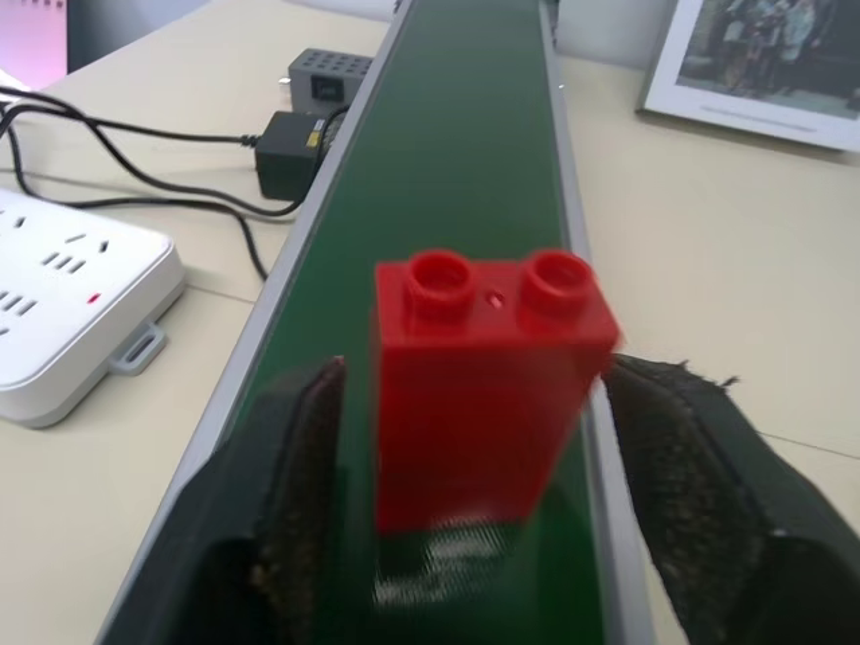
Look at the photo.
Query: Tell me how far it is between the dark green conveyor belt and the small red rectangular plastic block. (in cm)
Result: 16.0
Query: Jaw opening for the small red rectangular plastic block, in cm?
Result: 3.3
